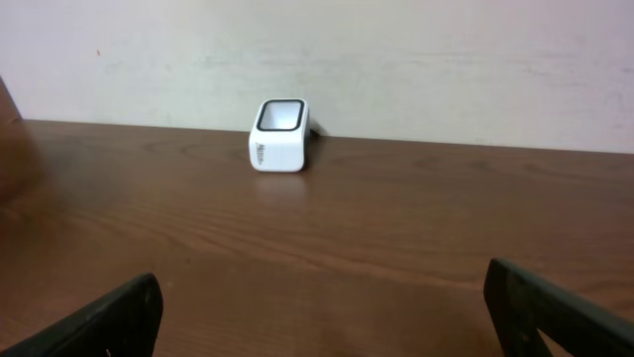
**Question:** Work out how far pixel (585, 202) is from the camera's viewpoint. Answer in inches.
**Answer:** 15.9 in

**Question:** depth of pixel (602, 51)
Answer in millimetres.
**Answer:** 452 mm

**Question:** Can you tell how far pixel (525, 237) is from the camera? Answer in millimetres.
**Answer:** 355 mm

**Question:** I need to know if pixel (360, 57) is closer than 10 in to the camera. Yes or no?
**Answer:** no

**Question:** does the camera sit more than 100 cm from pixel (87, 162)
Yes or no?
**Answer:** no

